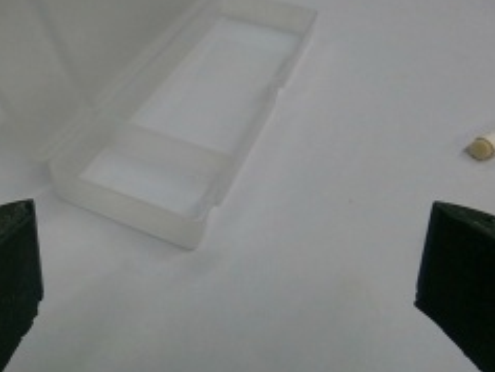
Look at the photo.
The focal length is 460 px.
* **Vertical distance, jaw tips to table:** 7.0 centimetres
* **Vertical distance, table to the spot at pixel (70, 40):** 4.9 centimetres
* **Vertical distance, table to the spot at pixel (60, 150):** 1.6 centimetres
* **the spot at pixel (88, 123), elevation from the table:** 1.5 centimetres
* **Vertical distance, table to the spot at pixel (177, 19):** 1.8 centimetres
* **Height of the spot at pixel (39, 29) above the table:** 6.0 centimetres
